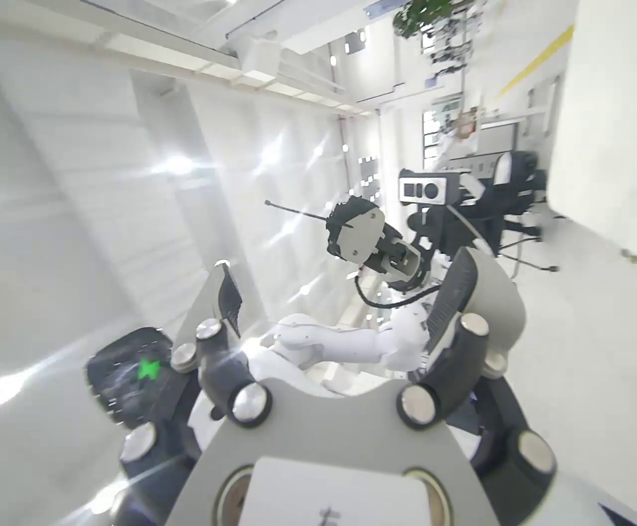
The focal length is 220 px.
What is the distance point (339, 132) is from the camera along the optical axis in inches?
295.52

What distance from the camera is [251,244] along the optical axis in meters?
5.230

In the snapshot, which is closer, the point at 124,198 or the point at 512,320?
the point at 512,320

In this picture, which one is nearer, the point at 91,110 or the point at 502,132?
the point at 502,132

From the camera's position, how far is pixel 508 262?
10.249 feet

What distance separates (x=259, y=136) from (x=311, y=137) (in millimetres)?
1791

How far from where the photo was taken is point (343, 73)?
22.185 ft

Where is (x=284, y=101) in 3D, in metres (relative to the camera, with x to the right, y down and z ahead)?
(-1.410, -3.831, 5.867)

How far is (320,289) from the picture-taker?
667.6 centimetres

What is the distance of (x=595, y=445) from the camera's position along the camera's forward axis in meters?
1.356

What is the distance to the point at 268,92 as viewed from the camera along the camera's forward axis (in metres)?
5.521

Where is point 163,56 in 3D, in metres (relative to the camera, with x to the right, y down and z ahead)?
(-2.819, -3.064, 3.594)

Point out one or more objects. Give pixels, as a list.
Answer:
- zip tie (293, 211)

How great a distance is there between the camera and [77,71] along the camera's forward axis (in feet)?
10.827

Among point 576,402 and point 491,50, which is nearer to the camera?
point 576,402

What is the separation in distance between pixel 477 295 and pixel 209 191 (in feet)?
18.846

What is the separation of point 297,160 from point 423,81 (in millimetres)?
3945

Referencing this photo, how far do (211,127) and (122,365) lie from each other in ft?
17.355
